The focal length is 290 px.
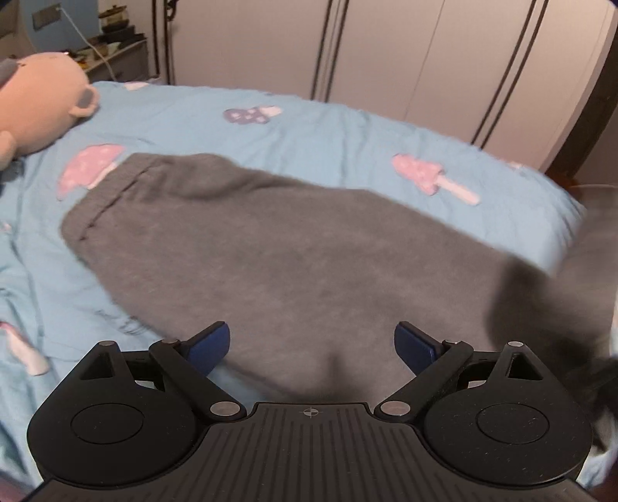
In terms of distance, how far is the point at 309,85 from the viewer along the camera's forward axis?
4.157 feet

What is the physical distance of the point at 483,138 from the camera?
1.284 m

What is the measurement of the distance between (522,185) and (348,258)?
47.5 cm

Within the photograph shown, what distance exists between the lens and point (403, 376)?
0.233 m

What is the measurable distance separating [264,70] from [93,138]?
1.097 metres

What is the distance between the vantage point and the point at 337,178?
1.274 ft

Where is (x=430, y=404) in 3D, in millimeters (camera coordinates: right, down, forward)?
(32, 40, 64)

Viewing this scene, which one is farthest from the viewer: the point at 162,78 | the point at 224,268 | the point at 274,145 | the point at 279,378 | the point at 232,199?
the point at 162,78

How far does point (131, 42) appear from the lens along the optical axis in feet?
2.983

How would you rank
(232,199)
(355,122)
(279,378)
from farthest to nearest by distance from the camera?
1. (355,122)
2. (232,199)
3. (279,378)

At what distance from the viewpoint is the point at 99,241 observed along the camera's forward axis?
23.7 cm

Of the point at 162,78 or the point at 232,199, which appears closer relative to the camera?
the point at 232,199

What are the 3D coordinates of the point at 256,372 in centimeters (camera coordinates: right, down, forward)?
(-4.4, 9.5, 21.6)

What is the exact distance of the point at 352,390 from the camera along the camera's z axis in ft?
0.719

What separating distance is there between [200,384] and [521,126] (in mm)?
1750

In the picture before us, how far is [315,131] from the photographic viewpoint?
46.6cm

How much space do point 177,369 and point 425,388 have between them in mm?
71

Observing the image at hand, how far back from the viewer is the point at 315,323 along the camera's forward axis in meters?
0.254

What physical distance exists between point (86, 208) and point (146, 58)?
55.13 inches

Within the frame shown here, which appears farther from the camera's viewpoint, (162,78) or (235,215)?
(162,78)

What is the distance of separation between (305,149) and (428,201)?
0.655 ft

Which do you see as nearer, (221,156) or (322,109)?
(221,156)

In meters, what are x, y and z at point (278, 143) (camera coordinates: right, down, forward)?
(-0.051, -0.171, 0.423)
